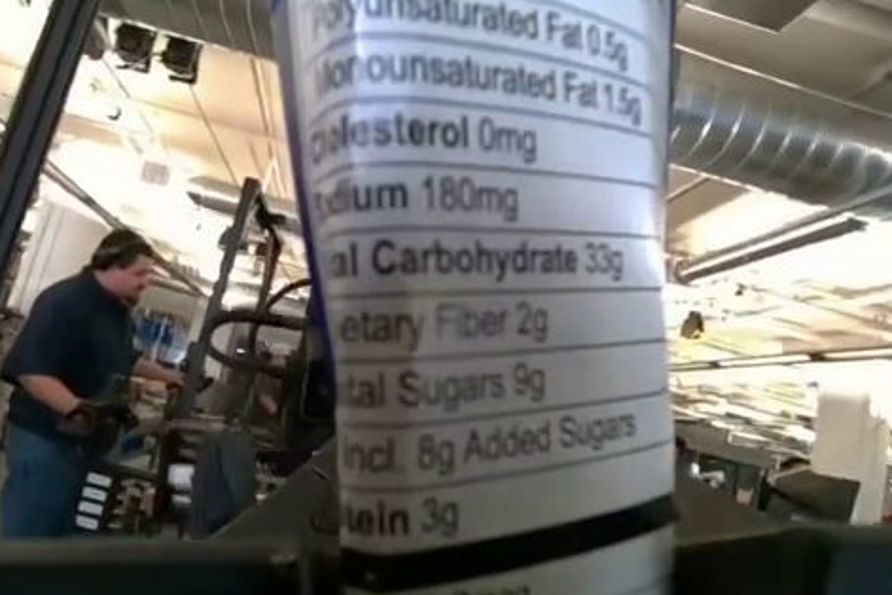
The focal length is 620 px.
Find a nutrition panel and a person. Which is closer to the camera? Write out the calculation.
Nutrition panel: pixel (483, 281), depth ≈ 5.8 cm
Person: pixel (65, 408), depth ≈ 203.4 cm
Comparison: 5.8 < 203.4
Answer: nutrition panel
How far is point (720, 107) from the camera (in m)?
2.35
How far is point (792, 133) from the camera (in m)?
2.39
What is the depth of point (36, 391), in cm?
203.1
